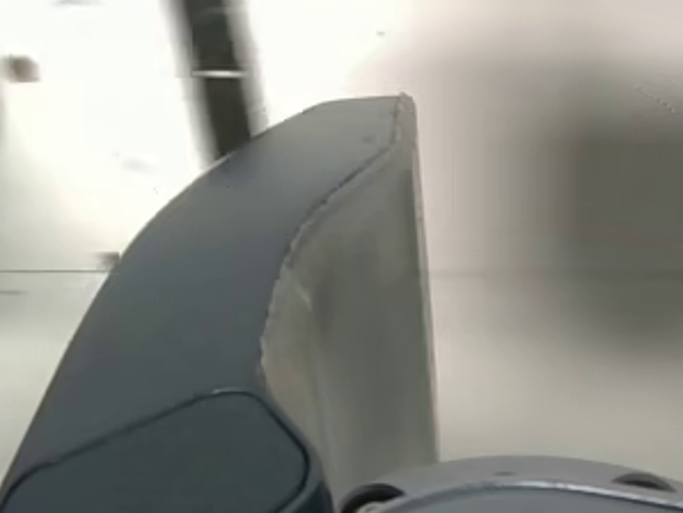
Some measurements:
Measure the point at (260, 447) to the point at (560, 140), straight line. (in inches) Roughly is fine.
approx 8 in
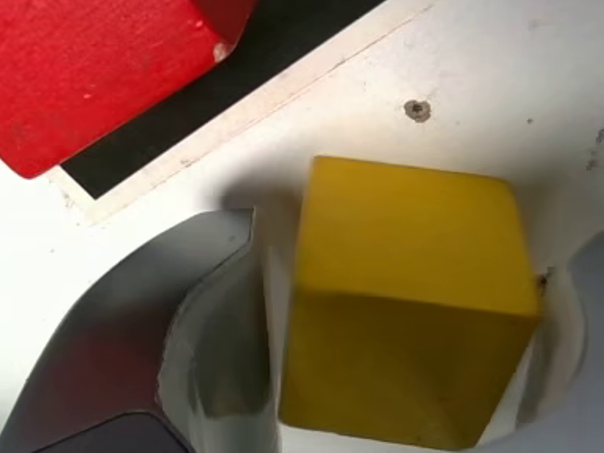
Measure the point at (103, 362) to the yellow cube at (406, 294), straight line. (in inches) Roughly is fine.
approx 2 in
